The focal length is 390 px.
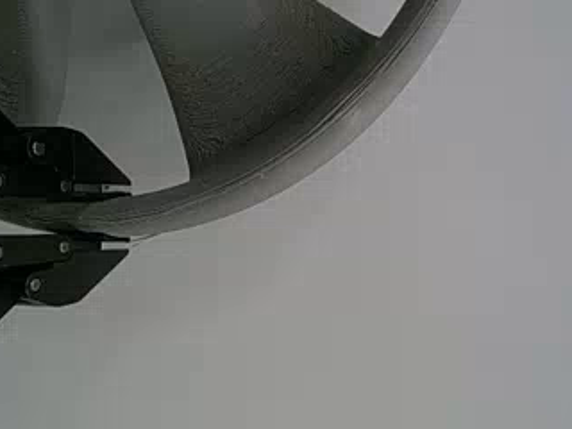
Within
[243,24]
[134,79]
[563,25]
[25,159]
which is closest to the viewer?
[25,159]

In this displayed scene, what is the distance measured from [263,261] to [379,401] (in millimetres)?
96

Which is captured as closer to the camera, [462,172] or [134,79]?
[462,172]

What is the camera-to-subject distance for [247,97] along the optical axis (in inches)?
5.14

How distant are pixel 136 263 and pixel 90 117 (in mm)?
91

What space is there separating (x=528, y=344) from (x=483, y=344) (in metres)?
0.021

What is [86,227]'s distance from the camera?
122 mm

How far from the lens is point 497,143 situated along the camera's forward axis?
194mm

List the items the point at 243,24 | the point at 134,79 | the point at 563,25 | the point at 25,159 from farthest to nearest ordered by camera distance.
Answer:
the point at 134,79 > the point at 563,25 > the point at 243,24 > the point at 25,159

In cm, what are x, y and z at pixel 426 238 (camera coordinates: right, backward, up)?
(7.2, -20.0, -1.2)

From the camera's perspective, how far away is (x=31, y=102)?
15.9cm

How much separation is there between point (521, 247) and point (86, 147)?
0.650ft

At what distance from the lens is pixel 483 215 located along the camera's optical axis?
19.5cm

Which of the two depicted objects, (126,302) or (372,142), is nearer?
(372,142)

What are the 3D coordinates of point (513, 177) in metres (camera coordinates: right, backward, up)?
(0.114, -0.193, 0.018)

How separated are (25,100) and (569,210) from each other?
253 millimetres

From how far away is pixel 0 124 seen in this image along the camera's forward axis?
10.4 cm

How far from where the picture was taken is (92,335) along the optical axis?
0.747ft

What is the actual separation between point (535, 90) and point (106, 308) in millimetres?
261

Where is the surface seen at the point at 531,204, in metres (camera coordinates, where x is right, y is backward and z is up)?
(0.123, -0.192, 0.005)

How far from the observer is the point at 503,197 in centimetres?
19.4

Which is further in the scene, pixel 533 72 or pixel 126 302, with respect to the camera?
pixel 126 302

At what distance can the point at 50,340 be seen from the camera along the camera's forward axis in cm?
23.2
